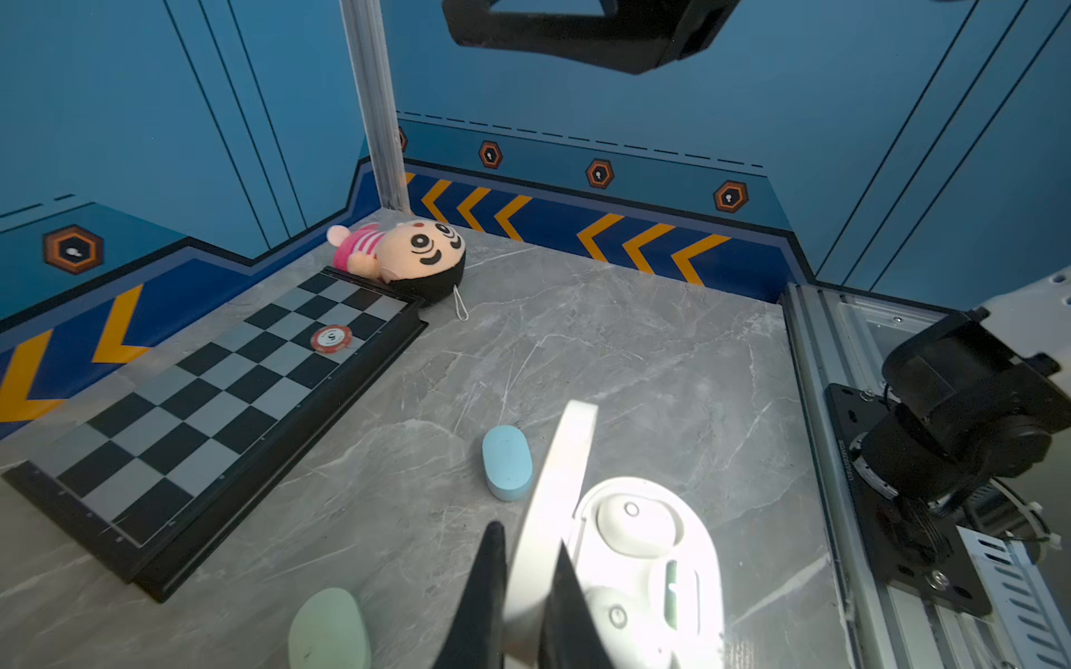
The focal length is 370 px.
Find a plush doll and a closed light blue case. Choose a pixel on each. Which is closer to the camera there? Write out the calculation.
Plush doll: at (406, 255), depth ≈ 44.6 cm
Closed light blue case: at (506, 461), depth ≈ 31.7 cm
Comparison: 31.7 < 44.6
Closer to the camera: closed light blue case
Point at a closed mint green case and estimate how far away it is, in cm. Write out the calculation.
Pixel: (329, 631)
Edge pixels: (290, 628), (366, 628)
Size in pixels = 366 - 290 = 76 px
True size ≈ 4.6 cm
Distance = focal length × true size / size in pixels = 370 × 4.6 / 76 = 22.4 cm
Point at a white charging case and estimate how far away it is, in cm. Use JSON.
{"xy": [704, 538], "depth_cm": 10.7}
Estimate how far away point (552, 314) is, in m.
0.506
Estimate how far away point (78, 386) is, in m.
0.408
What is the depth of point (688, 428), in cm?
38.0
